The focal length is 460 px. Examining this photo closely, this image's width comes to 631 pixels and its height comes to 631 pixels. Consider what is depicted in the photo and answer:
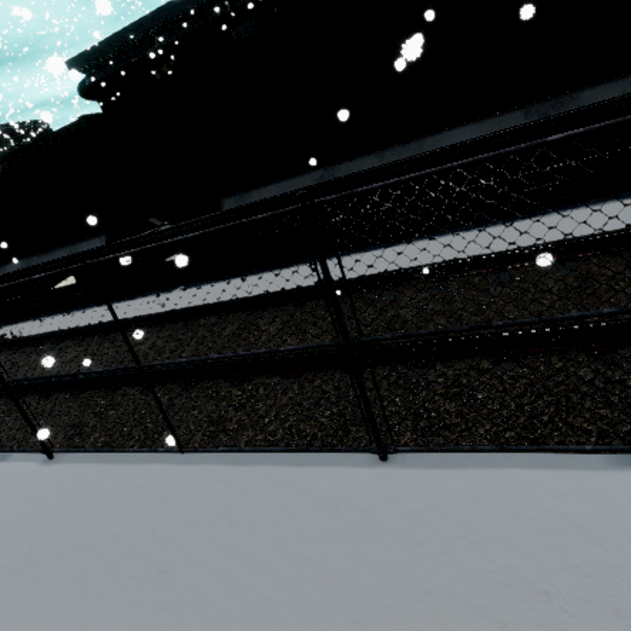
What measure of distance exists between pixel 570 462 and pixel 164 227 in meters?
8.86

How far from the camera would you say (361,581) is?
3161mm

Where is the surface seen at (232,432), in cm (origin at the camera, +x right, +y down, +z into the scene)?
(-86, 119, 463)

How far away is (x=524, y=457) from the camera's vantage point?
3.36 metres

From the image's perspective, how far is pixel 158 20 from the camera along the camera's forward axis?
24.2 meters

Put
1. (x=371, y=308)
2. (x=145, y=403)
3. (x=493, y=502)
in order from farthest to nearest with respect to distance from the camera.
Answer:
(x=371, y=308)
(x=145, y=403)
(x=493, y=502)

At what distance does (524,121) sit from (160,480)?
6842 millimetres

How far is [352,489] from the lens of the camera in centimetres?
362

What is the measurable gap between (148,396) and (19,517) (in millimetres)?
1836

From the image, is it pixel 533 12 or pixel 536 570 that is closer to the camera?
pixel 536 570

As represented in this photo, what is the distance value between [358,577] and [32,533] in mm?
3543

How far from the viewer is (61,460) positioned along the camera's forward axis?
525cm

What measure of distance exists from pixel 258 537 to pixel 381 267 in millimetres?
5095

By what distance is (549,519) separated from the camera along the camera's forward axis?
115 inches

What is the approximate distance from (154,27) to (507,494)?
95.7 feet

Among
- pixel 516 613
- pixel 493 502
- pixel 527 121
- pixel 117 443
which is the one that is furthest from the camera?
pixel 527 121

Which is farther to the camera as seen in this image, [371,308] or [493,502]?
[371,308]

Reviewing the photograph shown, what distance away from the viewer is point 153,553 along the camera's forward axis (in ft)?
12.7

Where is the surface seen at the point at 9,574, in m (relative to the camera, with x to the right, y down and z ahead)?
(-2.93, 2.47, 4.20)

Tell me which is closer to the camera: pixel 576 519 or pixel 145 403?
pixel 576 519

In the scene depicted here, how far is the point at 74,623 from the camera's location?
3553mm

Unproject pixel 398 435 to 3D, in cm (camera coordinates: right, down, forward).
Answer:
(68, 101, 390)

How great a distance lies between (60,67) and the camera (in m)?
4.13
